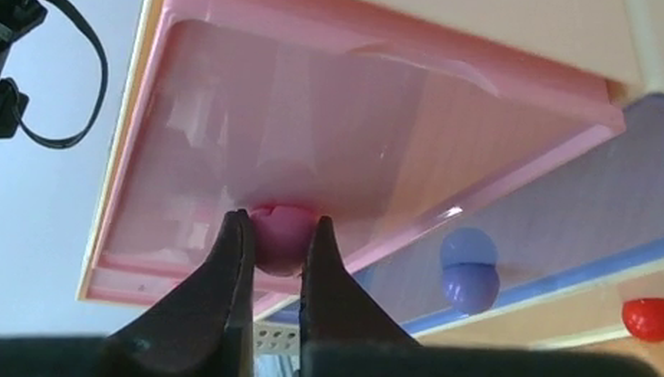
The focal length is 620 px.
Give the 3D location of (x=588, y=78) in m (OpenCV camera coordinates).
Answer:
(0.038, -0.016, 0.092)

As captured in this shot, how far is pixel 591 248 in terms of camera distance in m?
0.162

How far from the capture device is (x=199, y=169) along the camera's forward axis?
0.119 m

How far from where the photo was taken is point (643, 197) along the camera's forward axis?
0.129 m

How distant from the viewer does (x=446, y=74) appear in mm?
87

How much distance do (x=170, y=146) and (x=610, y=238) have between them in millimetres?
108

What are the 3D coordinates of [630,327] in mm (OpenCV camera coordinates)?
(105, 49, 225)

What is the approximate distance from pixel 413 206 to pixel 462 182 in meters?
0.016

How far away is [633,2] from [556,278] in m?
0.107

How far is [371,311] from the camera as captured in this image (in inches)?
3.44

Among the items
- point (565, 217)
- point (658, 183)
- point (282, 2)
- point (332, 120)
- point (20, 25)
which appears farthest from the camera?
point (20, 25)

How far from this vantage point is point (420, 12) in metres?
0.082

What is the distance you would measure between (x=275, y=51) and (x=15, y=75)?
0.664 meters

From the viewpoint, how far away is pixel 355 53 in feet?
0.272

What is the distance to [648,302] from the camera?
219 millimetres

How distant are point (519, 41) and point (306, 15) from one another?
30mm

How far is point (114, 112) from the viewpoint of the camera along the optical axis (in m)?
0.694

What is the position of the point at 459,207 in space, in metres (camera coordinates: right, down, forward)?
(0.026, 0.004, 0.131)

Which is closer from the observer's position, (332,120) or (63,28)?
(332,120)

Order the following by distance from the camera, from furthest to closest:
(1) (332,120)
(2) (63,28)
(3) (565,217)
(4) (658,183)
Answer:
(2) (63,28) → (3) (565,217) → (4) (658,183) → (1) (332,120)

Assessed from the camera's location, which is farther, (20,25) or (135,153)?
(20,25)

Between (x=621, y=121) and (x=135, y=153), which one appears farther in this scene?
(x=135, y=153)

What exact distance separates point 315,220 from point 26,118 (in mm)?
642
